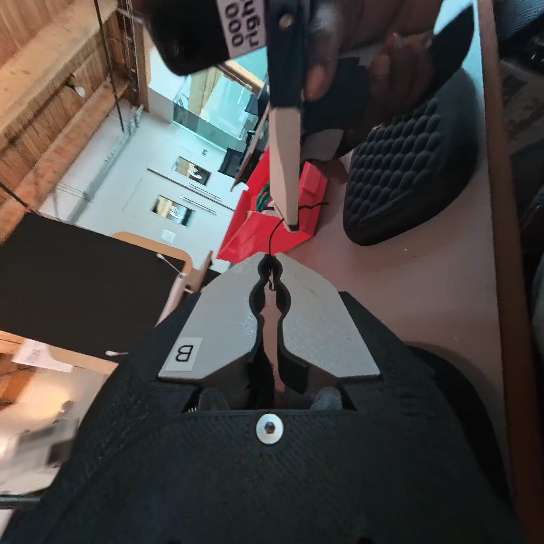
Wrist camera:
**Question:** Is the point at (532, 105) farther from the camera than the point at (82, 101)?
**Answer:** no

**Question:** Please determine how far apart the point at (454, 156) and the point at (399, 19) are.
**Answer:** 90 millimeters

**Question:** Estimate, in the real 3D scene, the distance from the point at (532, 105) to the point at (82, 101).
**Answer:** 5689 millimeters

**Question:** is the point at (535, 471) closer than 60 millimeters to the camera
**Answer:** no

